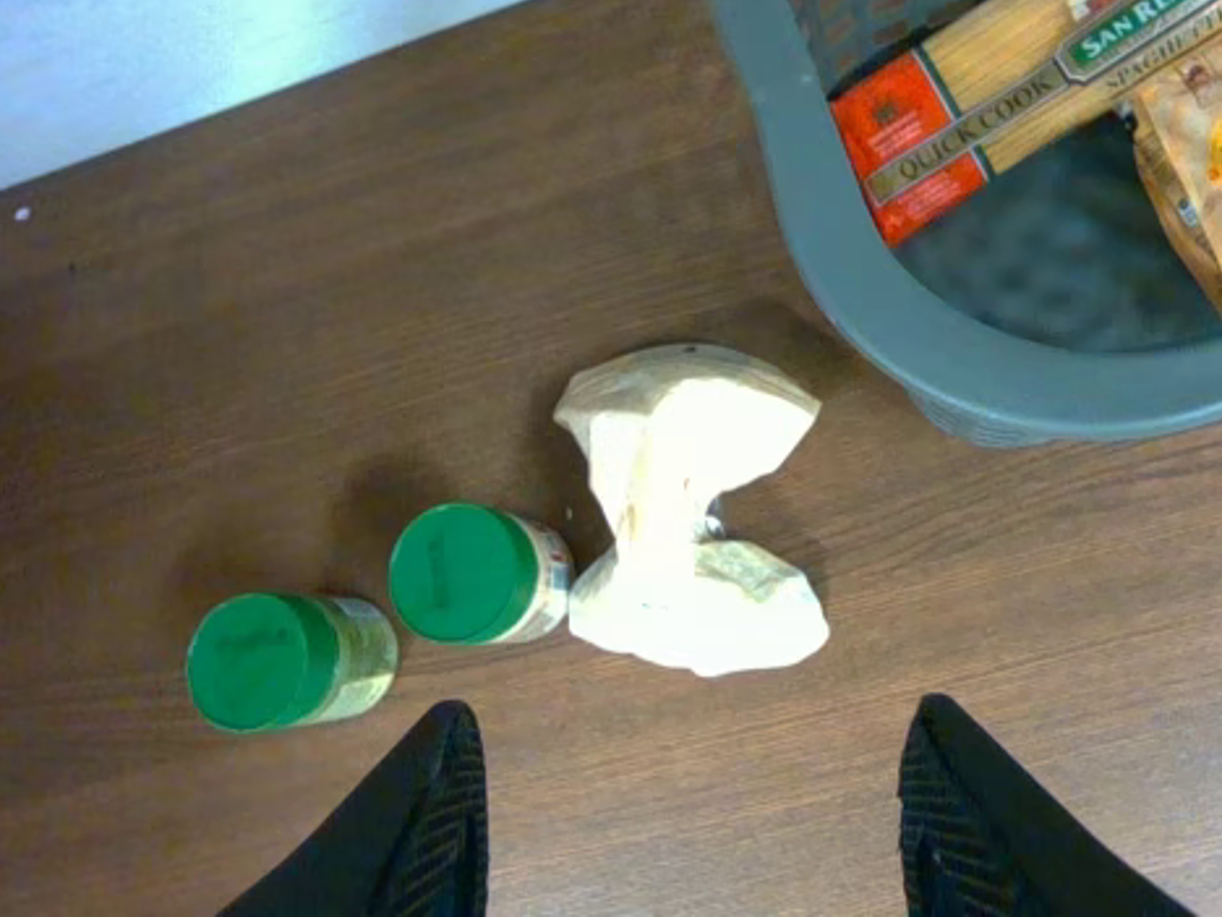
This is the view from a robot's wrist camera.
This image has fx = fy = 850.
- Does the container at (293,659) surpass 37 mm in width? Write 1 for yes and 0 for no.
- 1
- depth from camera for the container at (293,659)
- 400 mm
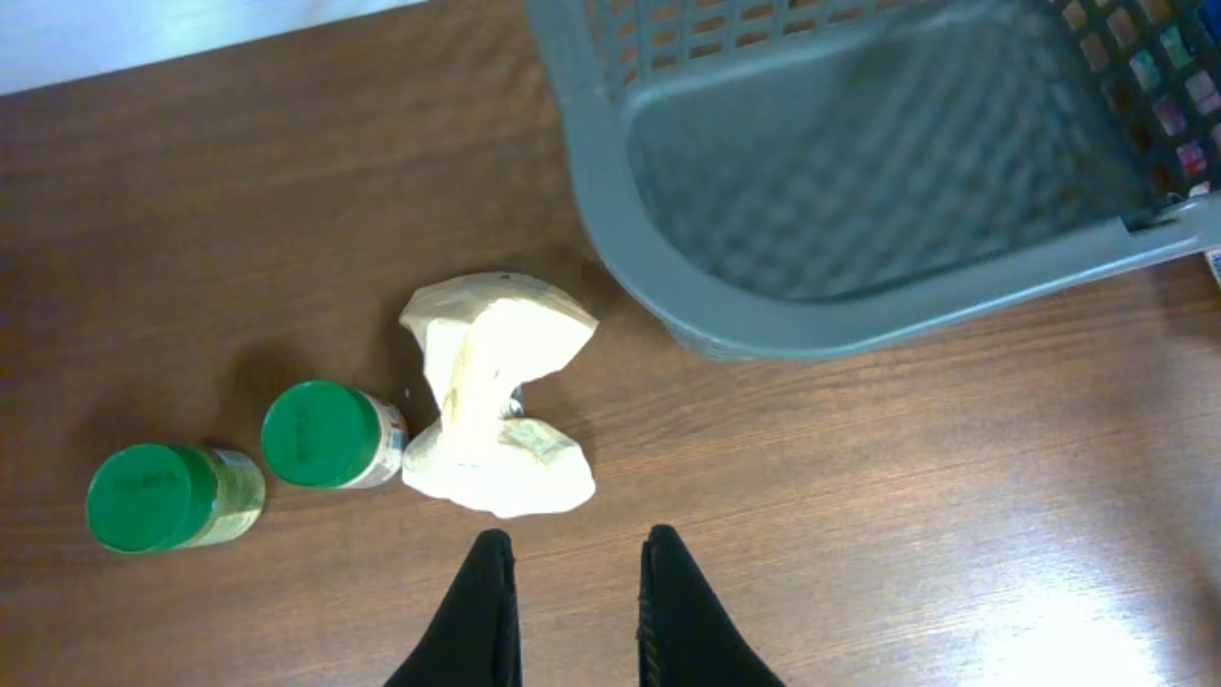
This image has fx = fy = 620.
- depth from camera for the container at (176,495)
- 373 mm
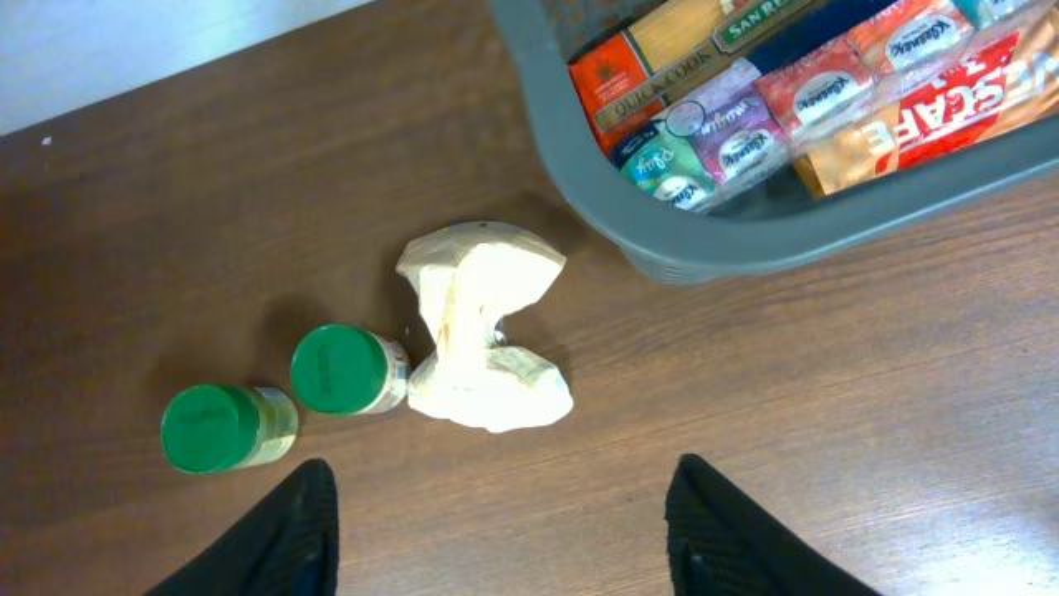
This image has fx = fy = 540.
- depth from camera for the container at (229,424)
- 394 mm
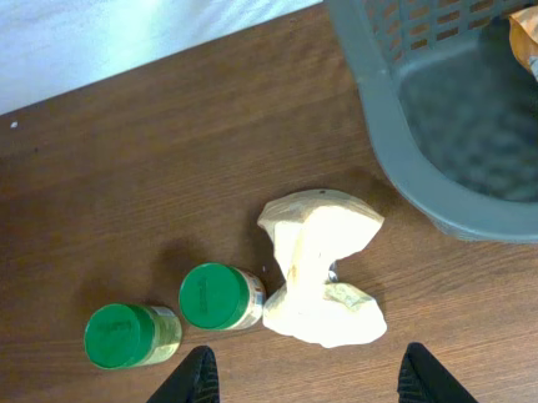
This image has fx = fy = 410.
- depth from camera for the container at (134,332)
- 406 mm
